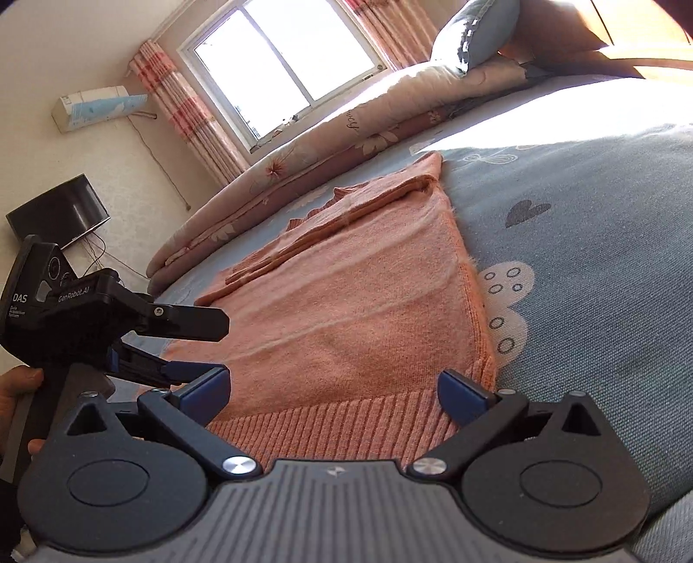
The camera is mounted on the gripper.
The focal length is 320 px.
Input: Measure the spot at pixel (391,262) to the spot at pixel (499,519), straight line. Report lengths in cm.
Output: Approx. 24.8 centimeters.
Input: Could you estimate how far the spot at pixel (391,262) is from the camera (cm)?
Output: Approx. 27.7 centimeters.
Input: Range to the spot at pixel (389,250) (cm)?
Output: Approx. 29.7 centimeters.
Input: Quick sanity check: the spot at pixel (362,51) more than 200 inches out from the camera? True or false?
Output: False.
